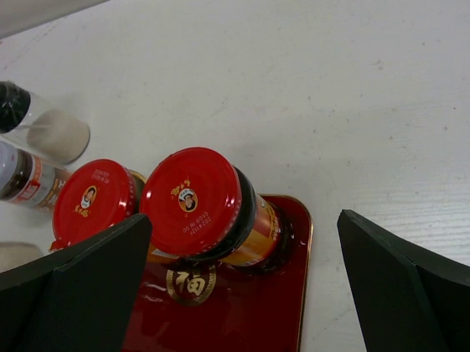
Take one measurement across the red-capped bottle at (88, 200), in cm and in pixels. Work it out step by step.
Physical size: about 6.6 cm
Opposite edges: (54, 218), (139, 174)
Apparent size = sqrt((139 - 54)^2 + (218 - 174)^2) = 96 px
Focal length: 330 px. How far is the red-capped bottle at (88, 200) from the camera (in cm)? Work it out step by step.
Depth = focal length * physical size / apparent size = 330 * 6.6 / 96 = 22.7 cm
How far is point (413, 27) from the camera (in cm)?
33.4
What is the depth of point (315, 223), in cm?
29.9
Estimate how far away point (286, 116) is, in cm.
34.9
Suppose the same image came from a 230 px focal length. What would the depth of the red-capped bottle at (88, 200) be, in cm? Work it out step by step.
Depth = focal length * physical size / apparent size = 230 * 6.6 / 96 = 15.8 cm
